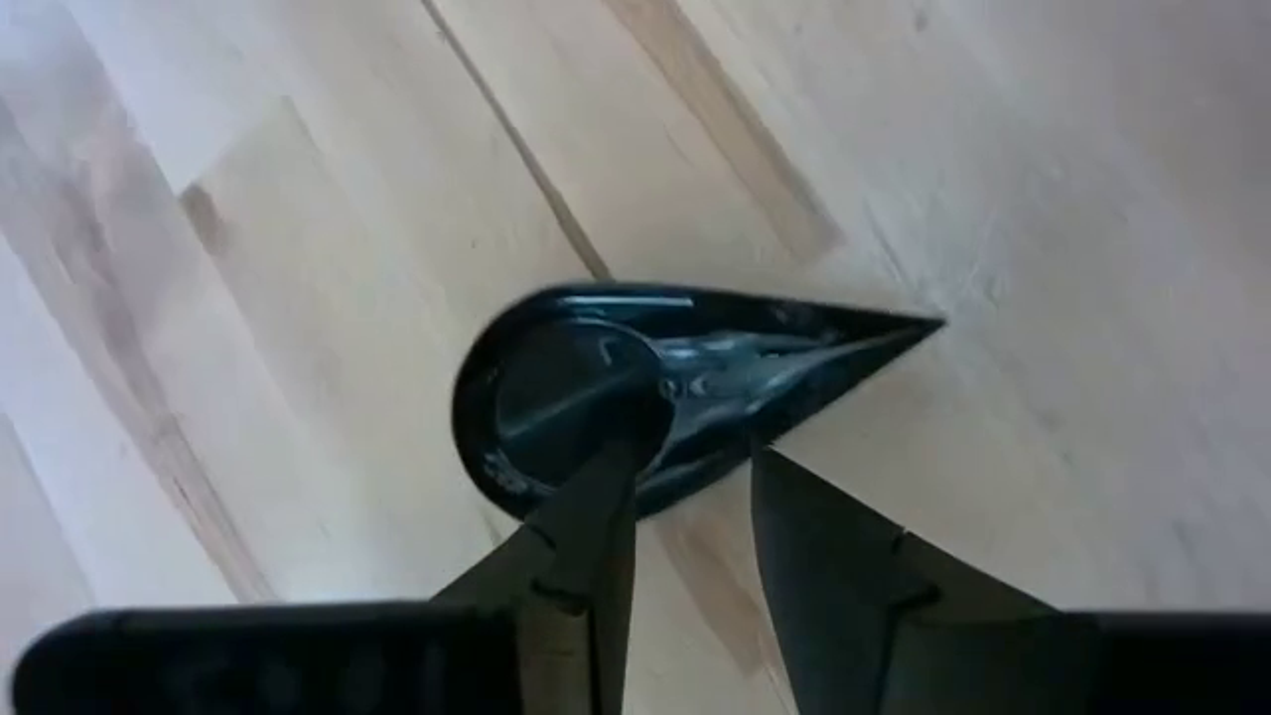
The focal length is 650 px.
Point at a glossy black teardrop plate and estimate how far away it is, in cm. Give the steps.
Pixel: (678, 370)
Edges: (695, 289), (698, 490)
Size in the image = sqrt((698 - 695)^2 + (490 - 289)^2) = 201 px
Physical size: about 3.9 cm
Depth = focal length * physical size / size in the image = 650 * 3.9 / 201 = 12.6 cm
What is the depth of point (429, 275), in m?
0.151
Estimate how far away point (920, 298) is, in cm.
12.3
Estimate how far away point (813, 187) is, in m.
0.128
